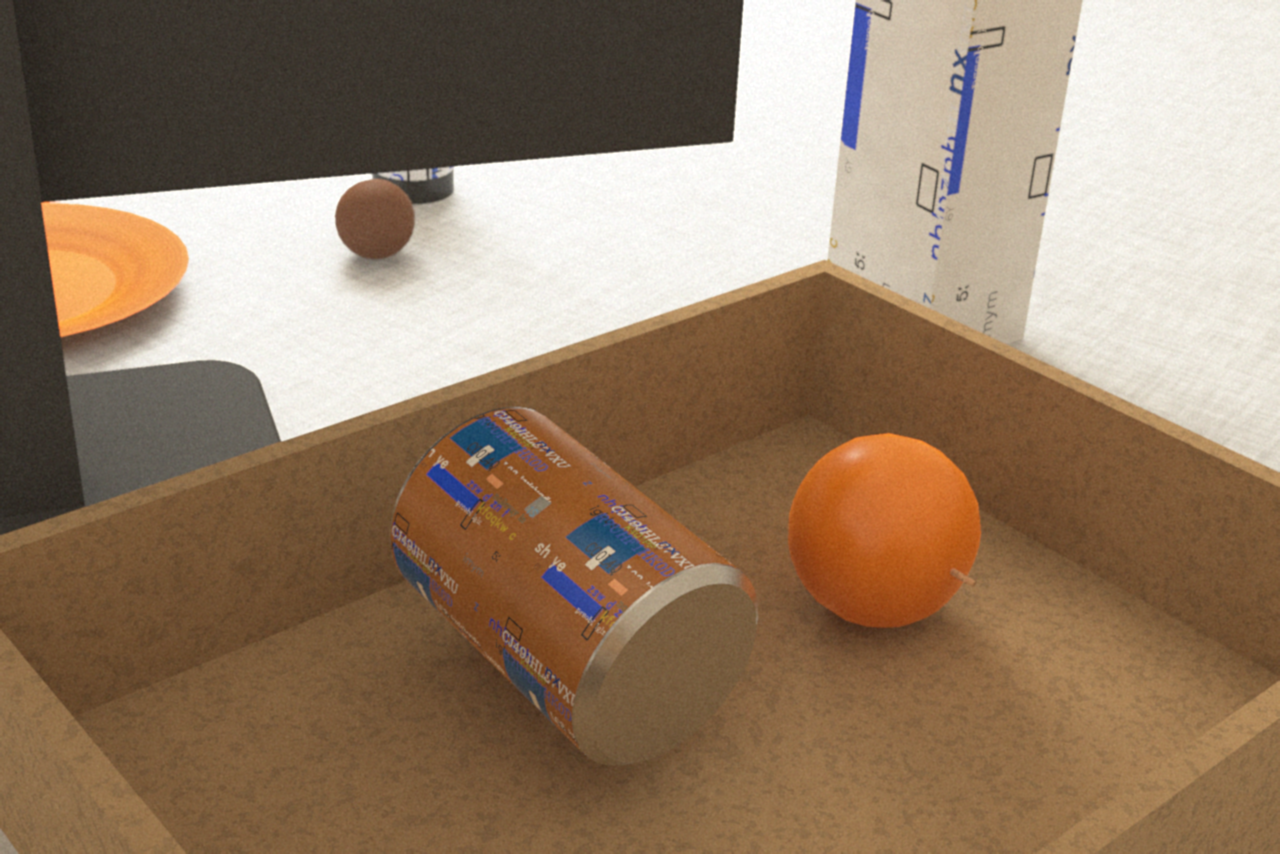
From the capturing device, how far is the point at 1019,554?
669 millimetres

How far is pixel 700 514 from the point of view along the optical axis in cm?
68.5

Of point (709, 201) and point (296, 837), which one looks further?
point (709, 201)

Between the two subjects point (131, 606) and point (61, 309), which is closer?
point (131, 606)

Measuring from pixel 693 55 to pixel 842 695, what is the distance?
0.270 meters

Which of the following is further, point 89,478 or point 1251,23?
point 1251,23

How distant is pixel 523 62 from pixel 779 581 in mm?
228

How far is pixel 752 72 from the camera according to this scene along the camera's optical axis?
121.1cm

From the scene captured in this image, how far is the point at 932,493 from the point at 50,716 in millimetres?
300

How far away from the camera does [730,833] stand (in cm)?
52.4

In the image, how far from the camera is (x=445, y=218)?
95.1 centimetres

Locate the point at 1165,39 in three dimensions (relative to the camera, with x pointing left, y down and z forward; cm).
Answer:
(-42.1, -31.1, 133.3)

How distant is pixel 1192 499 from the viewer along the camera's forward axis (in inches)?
24.13

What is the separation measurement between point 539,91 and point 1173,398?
346 millimetres

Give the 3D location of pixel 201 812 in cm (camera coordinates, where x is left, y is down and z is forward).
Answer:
(13.8, 12.1, 52.2)

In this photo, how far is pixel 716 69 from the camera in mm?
691

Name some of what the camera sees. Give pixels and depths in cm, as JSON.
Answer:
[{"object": "ball", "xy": [374, 219], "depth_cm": 87.0}]

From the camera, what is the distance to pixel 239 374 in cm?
75.7
